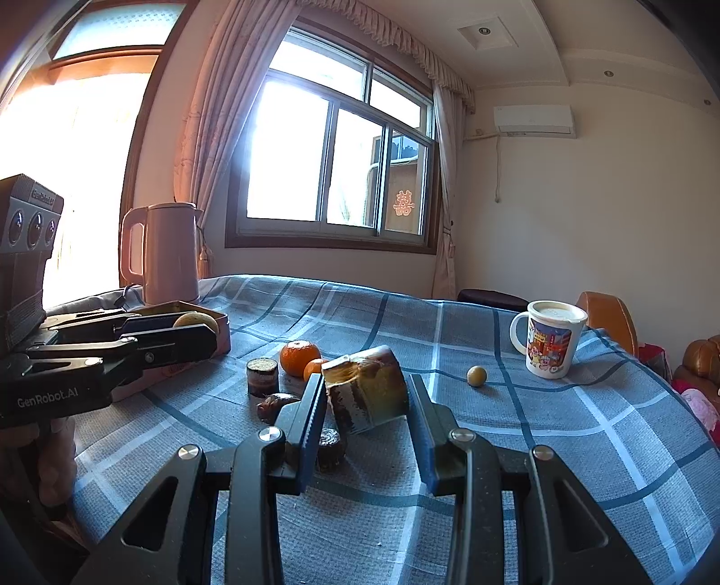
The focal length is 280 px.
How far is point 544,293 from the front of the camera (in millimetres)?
2031

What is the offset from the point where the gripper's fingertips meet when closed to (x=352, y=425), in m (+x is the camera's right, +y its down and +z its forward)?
(-0.005, 0.007, -0.032)

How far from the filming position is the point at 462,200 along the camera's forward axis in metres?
2.46

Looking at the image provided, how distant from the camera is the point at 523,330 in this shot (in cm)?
39.9

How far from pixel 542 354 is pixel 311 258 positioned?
1.43m

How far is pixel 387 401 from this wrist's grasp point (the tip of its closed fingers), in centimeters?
3.0

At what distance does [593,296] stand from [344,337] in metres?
1.35

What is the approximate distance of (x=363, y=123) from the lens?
5.547 feet

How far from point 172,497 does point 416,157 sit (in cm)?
263.6

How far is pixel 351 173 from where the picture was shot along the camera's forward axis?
1755 millimetres

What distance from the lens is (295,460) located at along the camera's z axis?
0.232ft

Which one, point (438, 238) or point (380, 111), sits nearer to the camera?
point (380, 111)

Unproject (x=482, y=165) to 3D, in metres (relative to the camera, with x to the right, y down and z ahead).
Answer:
(1.159, -1.405, 2.250)

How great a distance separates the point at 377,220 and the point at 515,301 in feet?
4.00

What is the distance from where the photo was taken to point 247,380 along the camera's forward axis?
0.28 meters

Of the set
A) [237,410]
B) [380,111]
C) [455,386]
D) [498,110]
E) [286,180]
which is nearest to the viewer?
[237,410]

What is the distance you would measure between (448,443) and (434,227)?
2519 millimetres

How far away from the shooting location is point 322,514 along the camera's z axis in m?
0.13

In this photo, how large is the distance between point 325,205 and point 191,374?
152.7cm

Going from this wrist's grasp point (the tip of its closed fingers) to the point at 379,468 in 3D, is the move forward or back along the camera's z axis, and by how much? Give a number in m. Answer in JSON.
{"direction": "forward", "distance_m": 0.049}

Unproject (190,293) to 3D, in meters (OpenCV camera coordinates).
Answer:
(-0.378, -0.037, 0.520)

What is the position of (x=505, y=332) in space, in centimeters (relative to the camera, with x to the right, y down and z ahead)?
(24.4, 3.8, 43.0)

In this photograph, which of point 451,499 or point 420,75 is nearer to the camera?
point 451,499

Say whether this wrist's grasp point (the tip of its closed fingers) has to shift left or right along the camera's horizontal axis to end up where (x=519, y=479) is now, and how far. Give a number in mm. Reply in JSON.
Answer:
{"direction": "right", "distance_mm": 44}

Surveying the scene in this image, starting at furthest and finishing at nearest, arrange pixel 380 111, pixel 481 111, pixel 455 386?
pixel 481 111, pixel 380 111, pixel 455 386

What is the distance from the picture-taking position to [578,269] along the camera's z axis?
177.7 centimetres
